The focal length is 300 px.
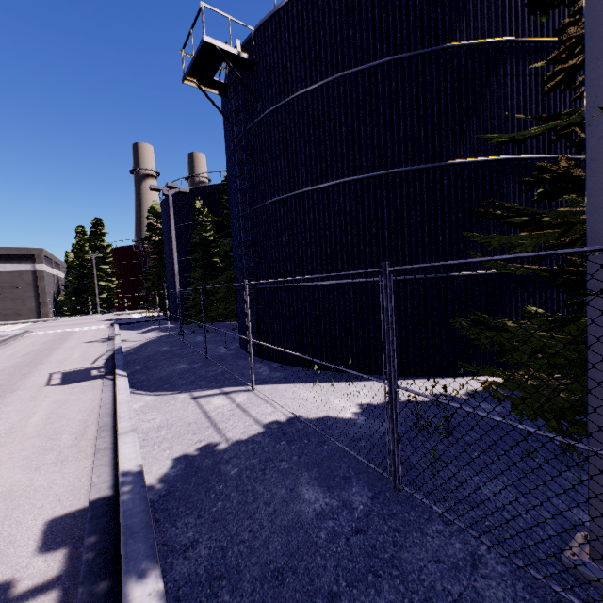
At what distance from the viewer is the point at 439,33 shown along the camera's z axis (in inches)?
324

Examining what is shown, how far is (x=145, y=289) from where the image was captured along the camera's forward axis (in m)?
39.6

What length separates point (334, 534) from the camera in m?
3.56

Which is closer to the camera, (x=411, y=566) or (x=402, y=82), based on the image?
(x=411, y=566)

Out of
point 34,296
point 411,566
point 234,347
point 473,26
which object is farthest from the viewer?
point 34,296

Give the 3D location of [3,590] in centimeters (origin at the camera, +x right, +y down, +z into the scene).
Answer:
(-319, 309, 322)

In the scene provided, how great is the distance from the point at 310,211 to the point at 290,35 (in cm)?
577

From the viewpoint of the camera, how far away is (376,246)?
9070 millimetres

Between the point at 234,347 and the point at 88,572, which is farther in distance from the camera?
the point at 234,347

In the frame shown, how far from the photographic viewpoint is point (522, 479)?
4.28 metres

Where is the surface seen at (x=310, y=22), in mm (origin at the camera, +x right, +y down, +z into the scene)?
(280, -8744, 9438)

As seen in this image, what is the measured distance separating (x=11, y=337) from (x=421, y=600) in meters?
33.9

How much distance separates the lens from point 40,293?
4622cm

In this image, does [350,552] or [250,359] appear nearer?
[350,552]

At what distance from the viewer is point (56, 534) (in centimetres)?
394

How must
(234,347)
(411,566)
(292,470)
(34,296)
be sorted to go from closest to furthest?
(411,566) < (292,470) < (234,347) < (34,296)

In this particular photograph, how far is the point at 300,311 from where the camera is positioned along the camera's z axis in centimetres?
1055

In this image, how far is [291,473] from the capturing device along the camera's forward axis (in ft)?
15.6

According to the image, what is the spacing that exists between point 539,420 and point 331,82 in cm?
1036

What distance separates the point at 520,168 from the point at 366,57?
5.41 metres

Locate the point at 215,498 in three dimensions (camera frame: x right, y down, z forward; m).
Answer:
(-1.32, 3.03, 4.63)

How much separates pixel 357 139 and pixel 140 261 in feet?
186

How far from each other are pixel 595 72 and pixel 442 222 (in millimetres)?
6066
